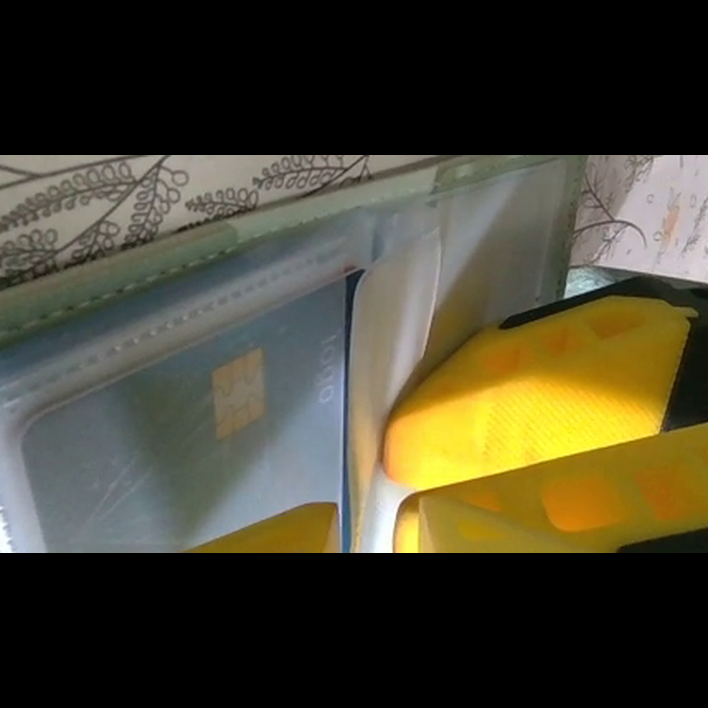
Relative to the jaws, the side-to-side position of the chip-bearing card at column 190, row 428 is 2.4 cm left.
